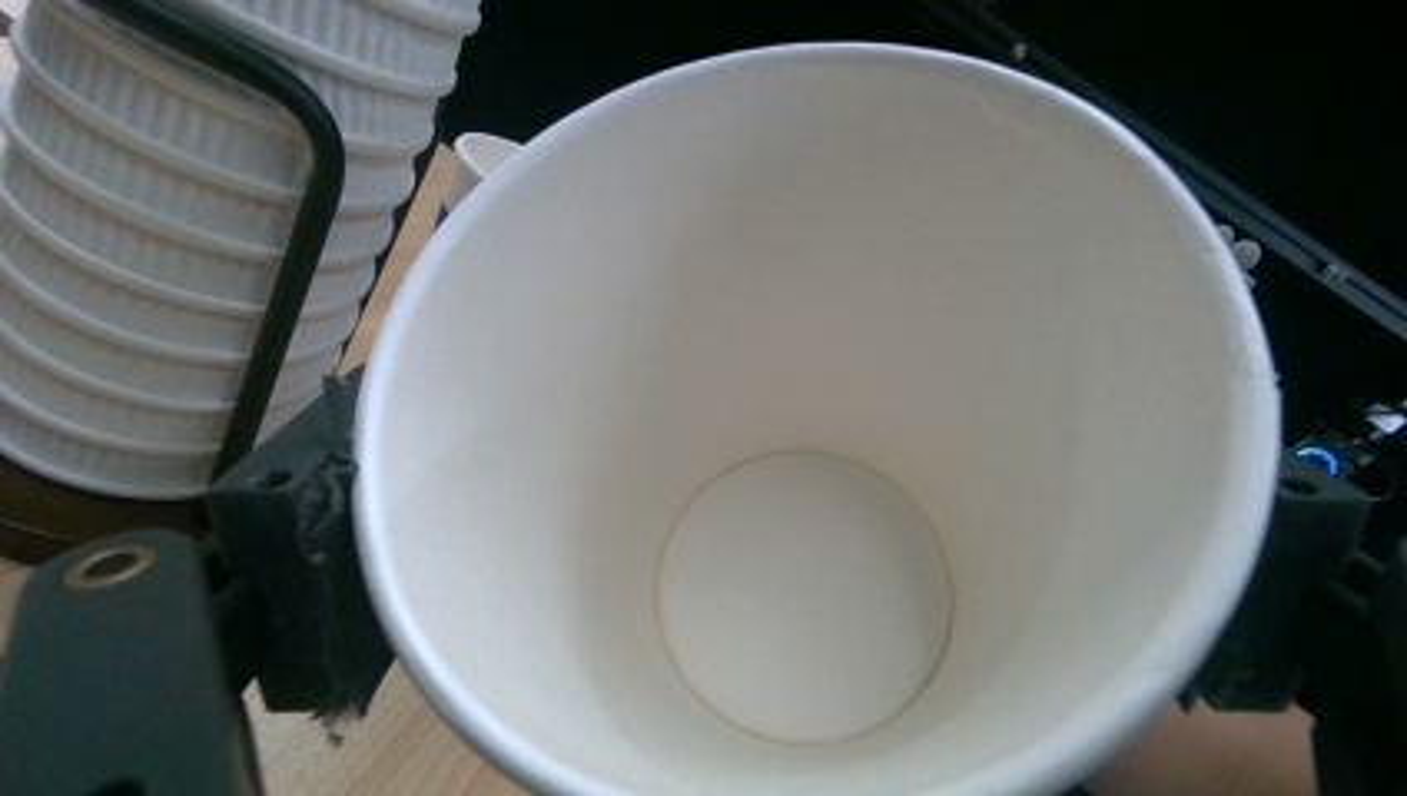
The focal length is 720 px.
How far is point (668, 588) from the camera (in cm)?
11.9
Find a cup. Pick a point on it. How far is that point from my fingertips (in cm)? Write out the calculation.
Where the fingertips would meet: pixel (767, 411), depth ~ 11.2 cm
Cup: pixel (798, 412), depth ~ 11.6 cm
Forward = object depth - fingertip depth = 11.6 - 11.2 = 0.4 cm
Right of the fingertips ~ 0.5 cm
Down from the fingertips ~ 0.0 cm
Straight-line distance = sqrt(forward**2 + right**2 + down**2) = sqrt(0.4**2 + 0.5**2 + 0.0**2) = 0.6 cm
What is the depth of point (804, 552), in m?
0.12
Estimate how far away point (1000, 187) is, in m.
0.08
